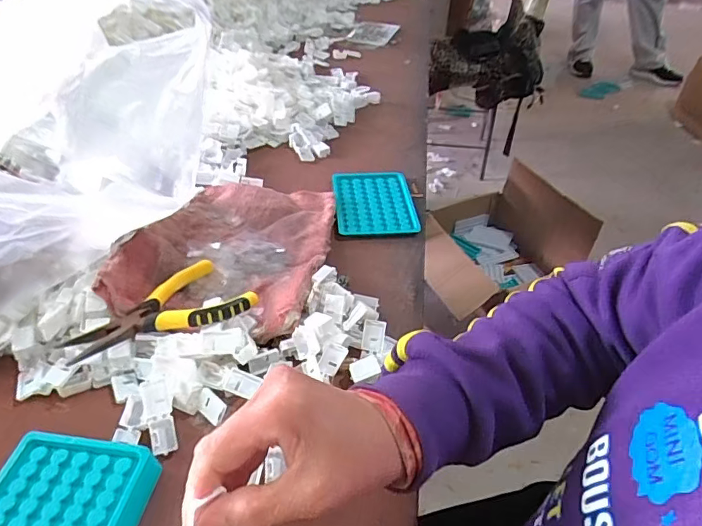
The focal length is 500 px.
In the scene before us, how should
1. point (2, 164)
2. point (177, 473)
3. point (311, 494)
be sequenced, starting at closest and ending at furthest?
point (311, 494) → point (177, 473) → point (2, 164)

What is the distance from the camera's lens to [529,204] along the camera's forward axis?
4.854 ft

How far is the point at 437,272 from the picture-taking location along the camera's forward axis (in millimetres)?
1370

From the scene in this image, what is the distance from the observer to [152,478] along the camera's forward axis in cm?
34.9

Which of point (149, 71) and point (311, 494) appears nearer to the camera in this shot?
point (311, 494)

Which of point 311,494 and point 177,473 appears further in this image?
point 177,473

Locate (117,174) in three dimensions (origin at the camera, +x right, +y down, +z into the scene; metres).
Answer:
(-0.230, -0.087, 0.492)

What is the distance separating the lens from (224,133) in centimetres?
71.4

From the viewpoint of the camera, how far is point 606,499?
0.26 meters

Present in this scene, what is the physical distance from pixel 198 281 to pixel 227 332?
0.10m

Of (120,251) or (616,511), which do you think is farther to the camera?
(120,251)

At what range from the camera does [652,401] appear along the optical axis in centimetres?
26.1

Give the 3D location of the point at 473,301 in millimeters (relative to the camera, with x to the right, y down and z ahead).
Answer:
(332, 105, 1339)

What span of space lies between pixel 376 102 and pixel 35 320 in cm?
61.6

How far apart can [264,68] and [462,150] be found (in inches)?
53.63

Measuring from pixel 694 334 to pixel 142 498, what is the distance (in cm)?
34.7

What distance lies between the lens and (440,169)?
6.784 feet

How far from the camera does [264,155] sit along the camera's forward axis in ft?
2.36

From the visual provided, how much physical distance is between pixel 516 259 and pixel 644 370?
1.35 metres

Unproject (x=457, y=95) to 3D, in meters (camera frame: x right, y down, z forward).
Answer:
(0.487, -0.767, 2.267)

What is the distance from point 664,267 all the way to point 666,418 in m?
0.09

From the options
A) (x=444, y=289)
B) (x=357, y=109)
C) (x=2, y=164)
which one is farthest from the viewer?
(x=444, y=289)

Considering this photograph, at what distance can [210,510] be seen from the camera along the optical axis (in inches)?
8.95
